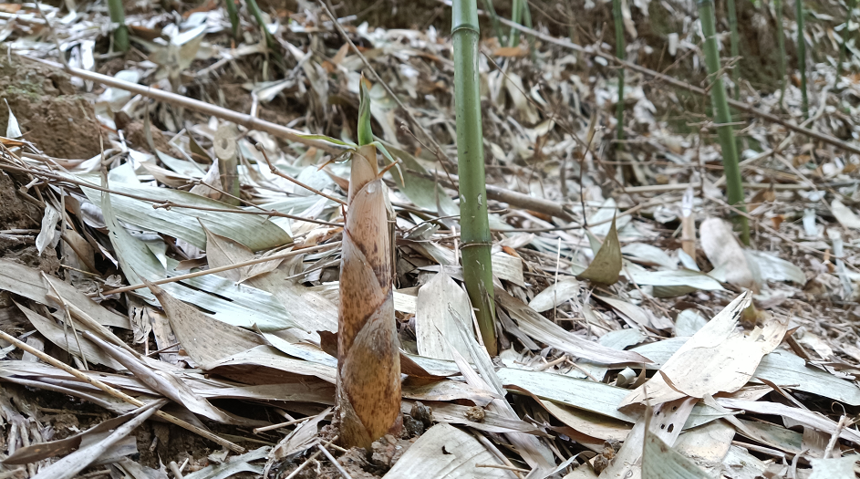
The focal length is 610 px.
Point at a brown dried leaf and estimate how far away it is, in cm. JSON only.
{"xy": [606, 260], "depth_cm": 72.7}
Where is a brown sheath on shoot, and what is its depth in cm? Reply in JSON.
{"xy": [367, 303], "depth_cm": 40.7}
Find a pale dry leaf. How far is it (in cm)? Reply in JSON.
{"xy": [712, 358], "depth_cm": 54.0}
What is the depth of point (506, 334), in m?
0.612
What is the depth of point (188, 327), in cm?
51.2
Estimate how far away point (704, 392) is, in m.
0.500
